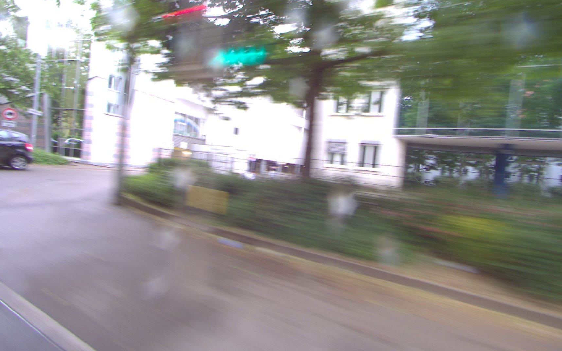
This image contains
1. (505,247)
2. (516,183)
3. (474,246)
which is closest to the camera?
(505,247)

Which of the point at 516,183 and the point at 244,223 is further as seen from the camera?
the point at 516,183

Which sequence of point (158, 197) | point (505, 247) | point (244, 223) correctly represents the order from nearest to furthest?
1. point (505, 247)
2. point (244, 223)
3. point (158, 197)

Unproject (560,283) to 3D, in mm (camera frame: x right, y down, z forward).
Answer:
(3276, 1221, 3764)

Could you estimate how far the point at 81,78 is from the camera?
22922 millimetres

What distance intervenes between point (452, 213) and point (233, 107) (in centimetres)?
662

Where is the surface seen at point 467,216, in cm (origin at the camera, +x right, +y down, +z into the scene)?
(290, 62, 502)

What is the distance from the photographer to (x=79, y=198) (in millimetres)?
8261

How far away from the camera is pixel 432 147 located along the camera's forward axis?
64.3 ft

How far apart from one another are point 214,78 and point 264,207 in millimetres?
3529

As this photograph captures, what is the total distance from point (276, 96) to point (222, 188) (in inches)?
94.5

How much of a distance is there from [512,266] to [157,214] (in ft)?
20.8

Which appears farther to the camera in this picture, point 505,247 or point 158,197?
point 158,197

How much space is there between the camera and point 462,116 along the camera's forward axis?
8325 millimetres

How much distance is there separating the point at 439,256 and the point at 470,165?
53.3ft

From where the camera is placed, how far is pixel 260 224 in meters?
5.87

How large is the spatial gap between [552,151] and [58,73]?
29.5 metres

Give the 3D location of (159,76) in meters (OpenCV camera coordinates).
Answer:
(-2.72, -2.14, 7.25)

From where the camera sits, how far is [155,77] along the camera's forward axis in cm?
878

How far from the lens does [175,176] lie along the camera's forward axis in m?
7.63

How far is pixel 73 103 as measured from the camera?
2258 centimetres

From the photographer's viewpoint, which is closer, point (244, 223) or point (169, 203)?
point (244, 223)

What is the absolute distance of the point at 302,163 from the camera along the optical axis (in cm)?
676
